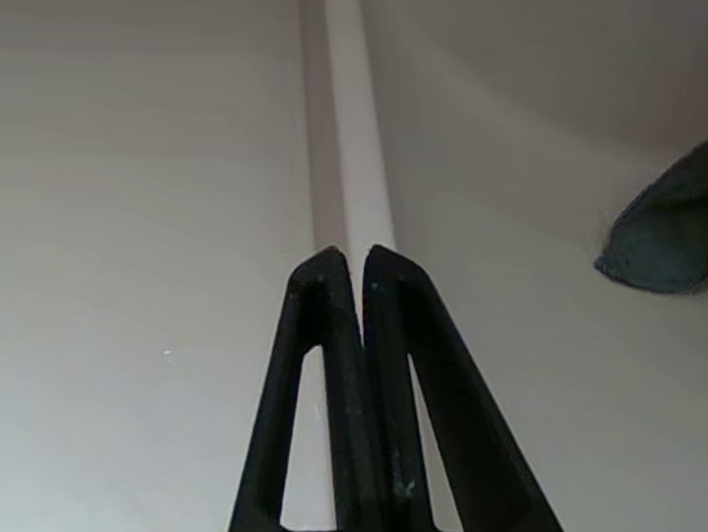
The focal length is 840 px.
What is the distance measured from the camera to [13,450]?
324mm

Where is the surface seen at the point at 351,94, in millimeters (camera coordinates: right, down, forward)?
(-2, -69, 348)

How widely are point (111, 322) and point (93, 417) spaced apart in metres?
0.051

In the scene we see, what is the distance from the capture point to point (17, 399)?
0.340m

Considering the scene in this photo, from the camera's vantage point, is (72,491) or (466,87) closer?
(72,491)

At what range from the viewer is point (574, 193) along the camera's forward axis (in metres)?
0.517

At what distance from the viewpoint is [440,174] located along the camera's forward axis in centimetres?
50.4

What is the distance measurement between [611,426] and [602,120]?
22.8 cm

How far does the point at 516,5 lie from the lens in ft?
1.705

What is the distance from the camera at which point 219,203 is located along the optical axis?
1.404 ft

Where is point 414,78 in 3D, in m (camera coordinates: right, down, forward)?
(0.035, -0.112, 0.517)

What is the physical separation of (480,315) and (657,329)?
0.092m

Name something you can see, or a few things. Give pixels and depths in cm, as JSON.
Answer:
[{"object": "basin floor", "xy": [551, 71], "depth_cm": 53.9}, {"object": "towel", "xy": [691, 225], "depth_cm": 44.6}, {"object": "bench", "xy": [34, 289], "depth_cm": 38.1}]

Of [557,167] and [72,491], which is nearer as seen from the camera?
[72,491]

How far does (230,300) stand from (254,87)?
161 mm

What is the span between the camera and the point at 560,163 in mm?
536

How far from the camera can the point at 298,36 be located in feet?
1.739
